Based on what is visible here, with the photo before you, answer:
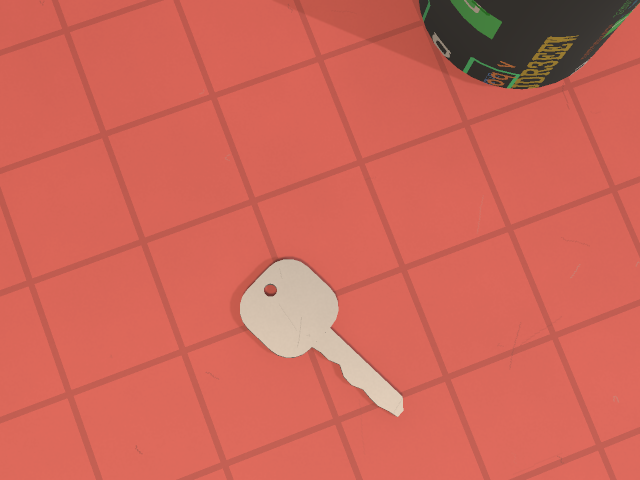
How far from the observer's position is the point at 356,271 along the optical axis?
0.361 metres

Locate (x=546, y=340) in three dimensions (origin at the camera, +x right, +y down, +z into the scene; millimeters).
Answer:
(70, 31, 360)

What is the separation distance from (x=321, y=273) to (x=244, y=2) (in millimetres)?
91

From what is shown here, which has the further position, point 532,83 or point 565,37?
point 532,83

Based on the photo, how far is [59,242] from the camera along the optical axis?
1.172 ft

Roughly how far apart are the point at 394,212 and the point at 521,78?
5.7 centimetres

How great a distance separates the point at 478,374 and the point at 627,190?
7.6cm

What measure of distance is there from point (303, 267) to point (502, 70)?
8.5 centimetres

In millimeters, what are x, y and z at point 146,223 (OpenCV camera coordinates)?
(-54, -5, 360)

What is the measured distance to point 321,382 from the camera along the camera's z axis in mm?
354

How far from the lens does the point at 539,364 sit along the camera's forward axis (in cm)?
35.9

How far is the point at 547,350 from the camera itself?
0.360 metres

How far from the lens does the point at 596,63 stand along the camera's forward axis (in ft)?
1.236

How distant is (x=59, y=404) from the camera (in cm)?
34.9

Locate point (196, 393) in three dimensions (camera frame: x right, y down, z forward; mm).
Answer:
(-37, 46, 352)

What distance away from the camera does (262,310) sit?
1.162 ft

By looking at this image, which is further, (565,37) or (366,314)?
(366,314)

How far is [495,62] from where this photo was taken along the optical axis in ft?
1.142

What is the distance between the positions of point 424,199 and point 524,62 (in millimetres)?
53

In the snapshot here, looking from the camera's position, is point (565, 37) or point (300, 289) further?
point (300, 289)

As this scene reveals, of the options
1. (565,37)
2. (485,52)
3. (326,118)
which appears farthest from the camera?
(326,118)

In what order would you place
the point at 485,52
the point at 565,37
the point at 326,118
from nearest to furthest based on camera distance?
the point at 565,37 < the point at 485,52 < the point at 326,118
